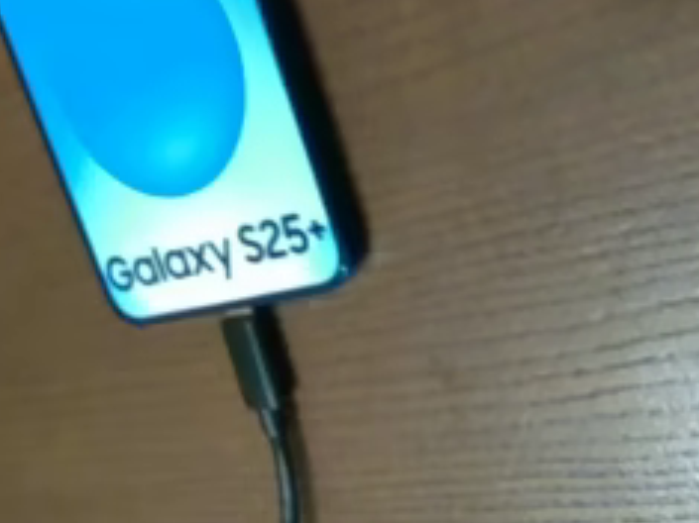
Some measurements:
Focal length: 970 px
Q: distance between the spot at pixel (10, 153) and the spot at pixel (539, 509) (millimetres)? 160 millimetres.
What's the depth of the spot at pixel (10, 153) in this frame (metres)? 0.263 metres.
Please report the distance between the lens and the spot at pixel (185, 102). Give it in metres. 0.215 metres.
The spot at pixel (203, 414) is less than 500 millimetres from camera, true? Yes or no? Yes.
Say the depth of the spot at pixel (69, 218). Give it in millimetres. 259 millimetres.
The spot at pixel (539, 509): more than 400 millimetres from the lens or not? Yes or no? No.
